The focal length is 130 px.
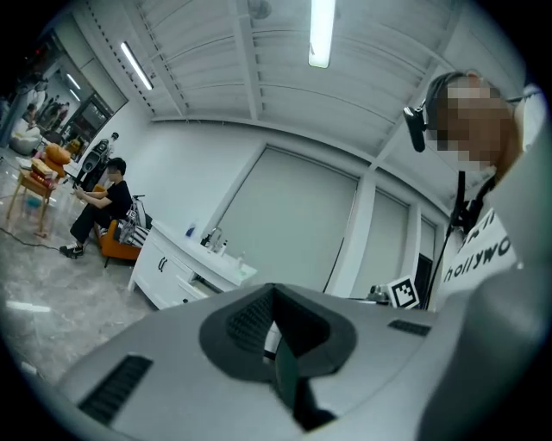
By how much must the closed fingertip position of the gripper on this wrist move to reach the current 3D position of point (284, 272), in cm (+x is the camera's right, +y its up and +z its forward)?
(9.4, -55.9, 134.5)

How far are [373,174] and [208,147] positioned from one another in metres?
2.633

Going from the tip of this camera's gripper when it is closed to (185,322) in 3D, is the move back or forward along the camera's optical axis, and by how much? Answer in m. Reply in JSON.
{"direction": "back", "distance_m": 0.061}

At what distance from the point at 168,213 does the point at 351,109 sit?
2.776 meters

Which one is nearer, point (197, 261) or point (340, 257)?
point (197, 261)

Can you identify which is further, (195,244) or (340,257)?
(340,257)

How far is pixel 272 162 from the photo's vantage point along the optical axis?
1.909m

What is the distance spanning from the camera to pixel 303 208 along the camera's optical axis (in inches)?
65.85

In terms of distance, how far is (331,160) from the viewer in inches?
68.38

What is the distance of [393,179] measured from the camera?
1534 millimetres

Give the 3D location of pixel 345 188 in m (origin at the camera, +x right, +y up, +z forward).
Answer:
(1.019, 0.470, 1.739)

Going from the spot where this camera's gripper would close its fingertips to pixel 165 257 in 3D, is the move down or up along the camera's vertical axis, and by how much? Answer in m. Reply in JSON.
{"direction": "down", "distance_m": 0.263}

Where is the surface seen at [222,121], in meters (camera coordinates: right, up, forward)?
(-1.040, 1.943, 2.074)

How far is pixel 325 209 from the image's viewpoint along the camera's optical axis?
1.654 meters

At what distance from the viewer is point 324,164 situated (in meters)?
1.830

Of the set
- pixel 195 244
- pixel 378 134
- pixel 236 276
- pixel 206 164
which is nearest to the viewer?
pixel 236 276

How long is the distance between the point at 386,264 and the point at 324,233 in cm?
99.5

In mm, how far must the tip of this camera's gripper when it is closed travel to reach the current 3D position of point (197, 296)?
812

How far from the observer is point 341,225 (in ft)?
5.204

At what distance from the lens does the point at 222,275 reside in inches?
31.44

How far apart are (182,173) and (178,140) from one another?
3.457 feet

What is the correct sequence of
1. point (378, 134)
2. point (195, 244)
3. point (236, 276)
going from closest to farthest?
point (236, 276)
point (195, 244)
point (378, 134)

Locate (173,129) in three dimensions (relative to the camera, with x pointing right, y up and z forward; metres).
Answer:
(-2.373, 2.126, 2.210)

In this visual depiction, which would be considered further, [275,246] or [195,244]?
[275,246]

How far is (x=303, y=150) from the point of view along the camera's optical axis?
71.18 inches

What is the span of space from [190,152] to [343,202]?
262.0cm

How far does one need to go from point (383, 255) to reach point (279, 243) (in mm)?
1416
